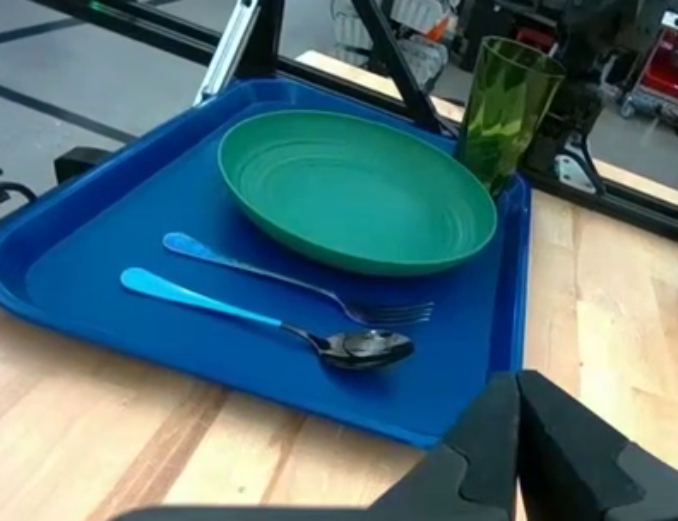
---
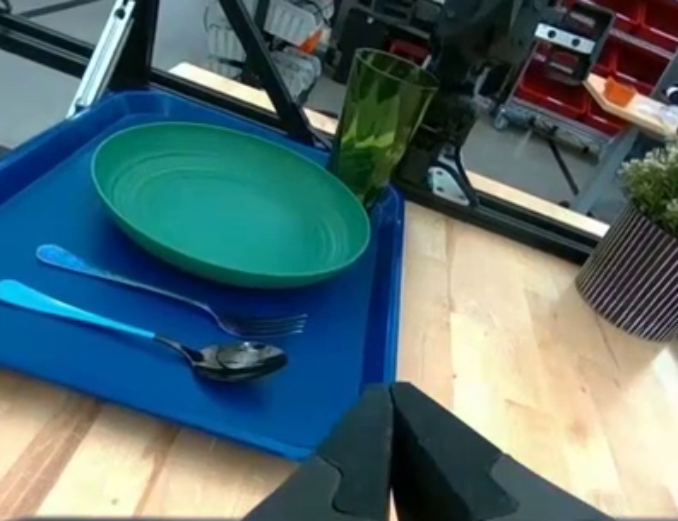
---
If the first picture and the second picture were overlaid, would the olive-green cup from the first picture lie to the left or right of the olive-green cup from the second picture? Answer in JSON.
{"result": "right"}
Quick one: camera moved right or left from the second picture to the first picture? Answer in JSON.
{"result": "left"}
